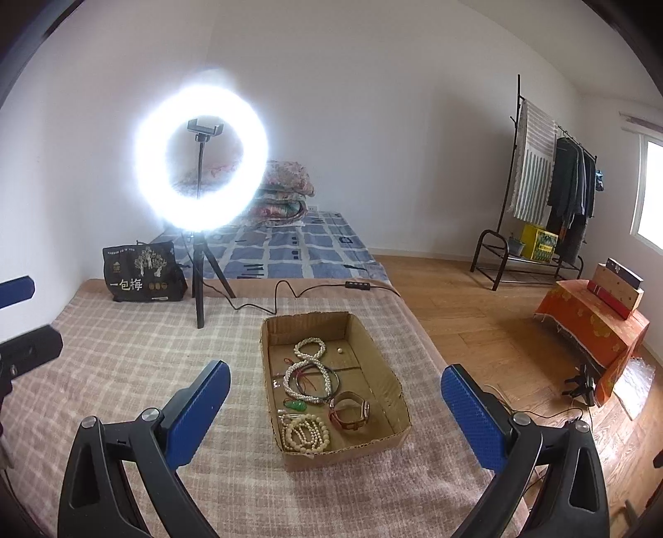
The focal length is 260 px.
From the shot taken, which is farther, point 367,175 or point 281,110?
point 367,175

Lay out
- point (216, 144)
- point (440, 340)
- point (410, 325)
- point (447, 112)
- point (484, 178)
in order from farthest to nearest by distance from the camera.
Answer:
point (484, 178), point (447, 112), point (216, 144), point (440, 340), point (410, 325)

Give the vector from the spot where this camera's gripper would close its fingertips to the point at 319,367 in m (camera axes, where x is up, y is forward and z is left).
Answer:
(-0.097, 0.284, 0.025)

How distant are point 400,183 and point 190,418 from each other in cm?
189.2

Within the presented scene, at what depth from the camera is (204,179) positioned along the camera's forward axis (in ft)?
3.371

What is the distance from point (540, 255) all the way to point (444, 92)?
1513 mm

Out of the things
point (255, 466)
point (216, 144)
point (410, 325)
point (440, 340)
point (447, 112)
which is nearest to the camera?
point (255, 466)

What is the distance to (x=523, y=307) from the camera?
1404mm

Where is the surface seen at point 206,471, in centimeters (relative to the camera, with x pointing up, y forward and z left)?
(-23.4, 23.0, 16.2)

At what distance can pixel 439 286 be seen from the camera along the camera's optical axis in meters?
1.557

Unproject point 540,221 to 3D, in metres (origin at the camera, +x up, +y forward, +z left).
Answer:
(0.542, 1.526, -1.691)

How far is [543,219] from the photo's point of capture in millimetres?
1513

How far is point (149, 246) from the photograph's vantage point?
0.490m

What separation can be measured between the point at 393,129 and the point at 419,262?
3.358 feet

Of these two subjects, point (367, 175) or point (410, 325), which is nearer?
point (410, 325)

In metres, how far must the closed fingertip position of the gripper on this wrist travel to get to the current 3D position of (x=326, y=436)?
0.234

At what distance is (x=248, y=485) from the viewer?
0.743 ft

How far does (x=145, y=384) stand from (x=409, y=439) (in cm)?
43.4

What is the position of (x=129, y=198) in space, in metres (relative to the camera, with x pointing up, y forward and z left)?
(0.362, 0.740, 0.832)

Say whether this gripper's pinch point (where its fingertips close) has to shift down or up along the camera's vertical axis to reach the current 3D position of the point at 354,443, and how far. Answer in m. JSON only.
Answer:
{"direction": "down", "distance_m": 0.173}

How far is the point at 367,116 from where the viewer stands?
143.1 cm

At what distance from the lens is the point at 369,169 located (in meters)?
1.622

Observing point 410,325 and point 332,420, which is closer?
point 332,420

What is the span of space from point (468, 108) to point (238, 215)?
1876 millimetres

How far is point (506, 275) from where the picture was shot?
1843 mm

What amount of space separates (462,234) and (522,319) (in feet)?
3.118

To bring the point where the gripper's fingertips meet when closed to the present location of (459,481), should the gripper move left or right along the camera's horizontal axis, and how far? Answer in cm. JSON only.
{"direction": "right", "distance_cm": 17.0}
